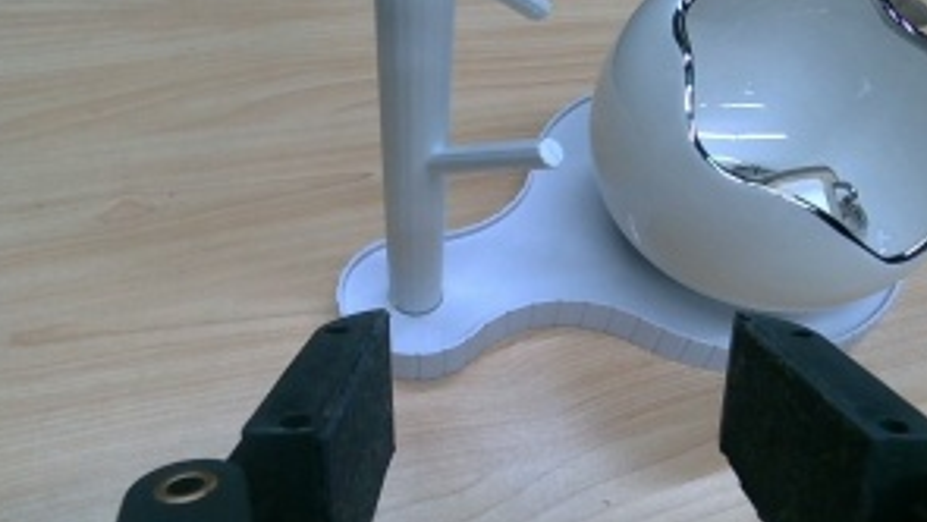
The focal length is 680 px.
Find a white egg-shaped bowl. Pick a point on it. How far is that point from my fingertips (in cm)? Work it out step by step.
Where the fingertips would meet: at (551, 369), depth: about 11.4 cm
White egg-shaped bowl: at (784, 102), depth: about 27.9 cm
Ahead = object depth - fingertip depth = 27.9 - 11.4 = 16.5 cm
Right of the fingertips: about 11.0 cm
Down from the fingertips: about -9.9 cm
Distance = sqrt(ahead^2 + right^2 + down^2) = sqrt(16.5^2 + 11.0^2 + (-9.9)^2) = 22.2 cm
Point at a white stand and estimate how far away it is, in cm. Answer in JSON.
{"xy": [545, 268], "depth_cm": 26.8}
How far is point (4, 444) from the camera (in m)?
0.220
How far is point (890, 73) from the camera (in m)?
0.261
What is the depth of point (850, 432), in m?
0.073
